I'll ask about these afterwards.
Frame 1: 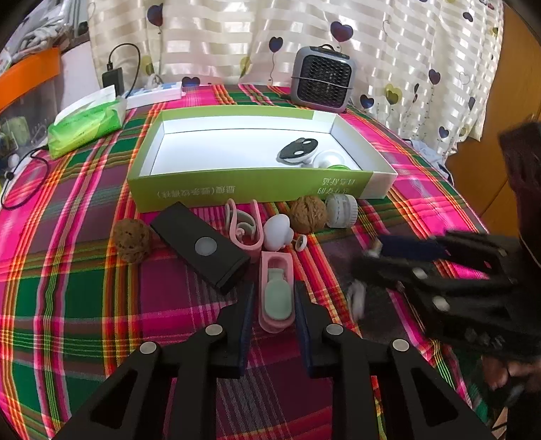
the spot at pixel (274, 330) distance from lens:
10.3 centimeters
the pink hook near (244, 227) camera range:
14.5 centimeters
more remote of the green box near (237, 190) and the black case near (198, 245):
the green box
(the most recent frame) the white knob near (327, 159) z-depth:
19.7 centimeters
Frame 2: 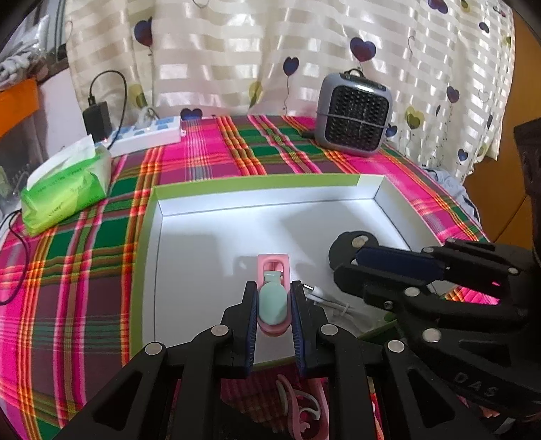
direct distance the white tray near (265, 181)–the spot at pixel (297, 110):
35.0 centimeters
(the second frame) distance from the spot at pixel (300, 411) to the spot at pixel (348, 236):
13.6 centimeters
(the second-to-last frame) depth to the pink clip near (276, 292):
10.7 centimeters
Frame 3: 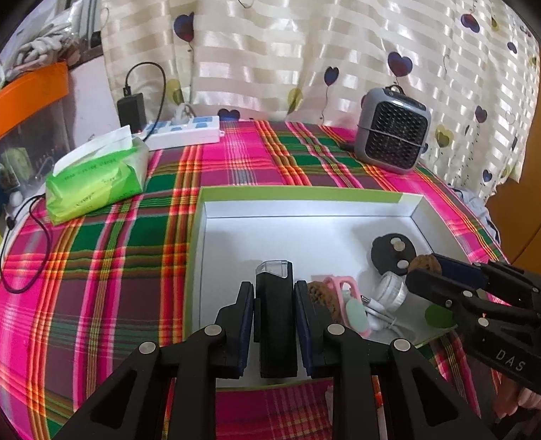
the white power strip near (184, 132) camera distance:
30.2 centimeters
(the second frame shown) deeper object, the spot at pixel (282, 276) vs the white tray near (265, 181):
the white tray near (265, 181)
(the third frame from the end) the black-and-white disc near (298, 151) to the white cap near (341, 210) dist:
9.1 centimeters
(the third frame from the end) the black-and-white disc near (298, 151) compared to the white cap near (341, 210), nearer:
the white cap
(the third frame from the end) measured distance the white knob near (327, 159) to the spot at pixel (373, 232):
8.1 centimeters
